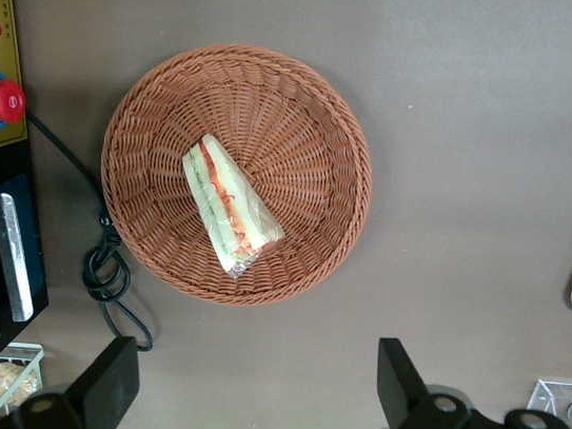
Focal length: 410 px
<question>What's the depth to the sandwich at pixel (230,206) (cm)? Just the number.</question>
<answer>41.3</answer>
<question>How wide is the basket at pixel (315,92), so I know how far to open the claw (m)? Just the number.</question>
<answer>0.294</answer>
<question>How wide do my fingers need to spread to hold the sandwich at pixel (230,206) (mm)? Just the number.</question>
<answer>66</answer>
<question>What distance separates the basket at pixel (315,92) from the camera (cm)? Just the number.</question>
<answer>41.7</answer>
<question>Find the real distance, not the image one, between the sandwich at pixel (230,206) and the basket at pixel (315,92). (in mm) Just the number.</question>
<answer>145</answer>
